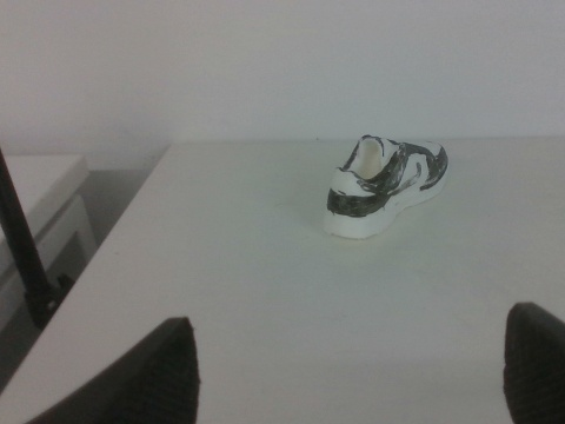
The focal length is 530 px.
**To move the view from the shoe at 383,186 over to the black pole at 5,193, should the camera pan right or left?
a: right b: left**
b

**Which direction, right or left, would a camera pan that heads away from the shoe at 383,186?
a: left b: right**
a

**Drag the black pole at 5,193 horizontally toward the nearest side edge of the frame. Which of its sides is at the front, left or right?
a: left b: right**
a

